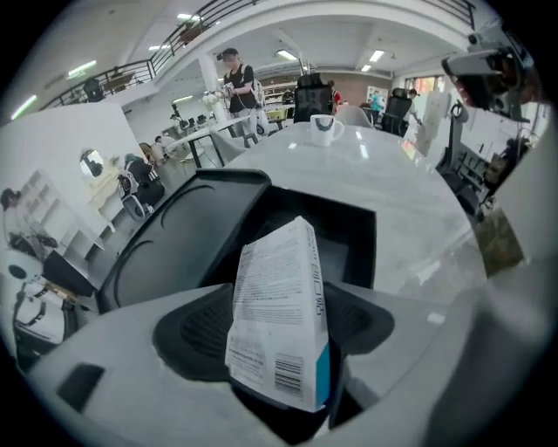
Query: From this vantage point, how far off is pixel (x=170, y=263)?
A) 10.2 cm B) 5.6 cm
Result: A)
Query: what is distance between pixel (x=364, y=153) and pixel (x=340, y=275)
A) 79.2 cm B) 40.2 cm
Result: B)
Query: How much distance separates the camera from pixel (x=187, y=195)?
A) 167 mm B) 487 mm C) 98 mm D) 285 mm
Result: A)
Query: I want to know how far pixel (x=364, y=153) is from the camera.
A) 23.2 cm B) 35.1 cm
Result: B)
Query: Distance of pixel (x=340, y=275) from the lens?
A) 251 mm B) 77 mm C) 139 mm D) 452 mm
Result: C)
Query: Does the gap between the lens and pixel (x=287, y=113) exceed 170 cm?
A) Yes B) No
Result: A)
